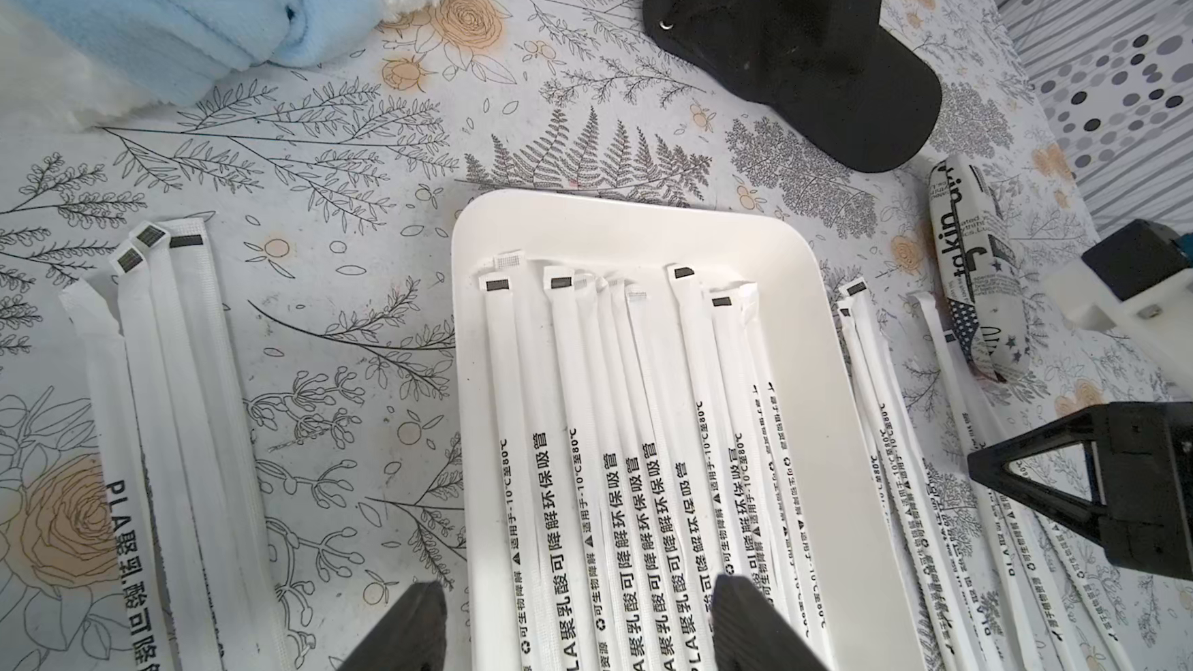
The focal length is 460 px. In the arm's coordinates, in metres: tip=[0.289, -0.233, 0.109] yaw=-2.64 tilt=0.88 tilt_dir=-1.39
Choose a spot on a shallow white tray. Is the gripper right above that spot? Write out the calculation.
Shallow white tray: at (634, 239)
Going straight down, the gripper lands at: (485, 561)
Gap right in the image ~ 0.064 m
Gap up in the image ~ 0.137 m
Image right, in the arm's axes = (cos(yaw), sin(yaw)) = (cos(-2.64), sin(-2.64)) = (-0.877, -0.481)
Image up, in the arm's axes = (-sin(yaw), cos(yaw)) = (0.481, -0.877)
Move = gap right * image right + gap up * image up = 0.064 * (-0.877, -0.481) + 0.137 * (0.481, -0.877) = (0.010, -0.151) m
New position = tip + move = (0.289, -0.233) + (0.010, -0.151) = (0.299, -0.384) m
Distance to move = sqrt(0.010**2 + (-0.151)**2) = 0.151 m
Lined up (within 0.02 m)? 0.151 >= 0.02, so no
